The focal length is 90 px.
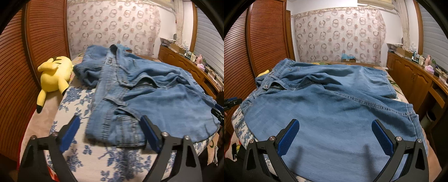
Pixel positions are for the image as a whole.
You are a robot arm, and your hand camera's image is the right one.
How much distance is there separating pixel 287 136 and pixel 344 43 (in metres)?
2.156

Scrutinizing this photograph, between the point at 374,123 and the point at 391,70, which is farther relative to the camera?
the point at 391,70

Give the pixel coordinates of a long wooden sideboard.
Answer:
[413, 78]

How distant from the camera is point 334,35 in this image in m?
1.675

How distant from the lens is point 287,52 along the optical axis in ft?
3.727

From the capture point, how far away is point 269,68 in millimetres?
843

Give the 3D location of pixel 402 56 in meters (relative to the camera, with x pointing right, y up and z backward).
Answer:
(1.333, 0.786, -1.157)

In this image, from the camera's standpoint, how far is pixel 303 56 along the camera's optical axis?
2071mm

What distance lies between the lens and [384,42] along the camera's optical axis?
158.6cm

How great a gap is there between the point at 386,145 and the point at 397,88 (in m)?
1.001

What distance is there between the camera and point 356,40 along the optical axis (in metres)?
1.684

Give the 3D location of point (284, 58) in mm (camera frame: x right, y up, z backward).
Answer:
(-791, 604, -1108)

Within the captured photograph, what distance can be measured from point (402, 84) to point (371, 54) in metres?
1.058

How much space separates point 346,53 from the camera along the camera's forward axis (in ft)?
6.283

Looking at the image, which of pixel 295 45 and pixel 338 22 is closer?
pixel 338 22

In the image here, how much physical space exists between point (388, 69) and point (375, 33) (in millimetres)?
963

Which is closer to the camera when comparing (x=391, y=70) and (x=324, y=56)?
(x=391, y=70)

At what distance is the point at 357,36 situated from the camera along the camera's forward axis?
162.3 centimetres
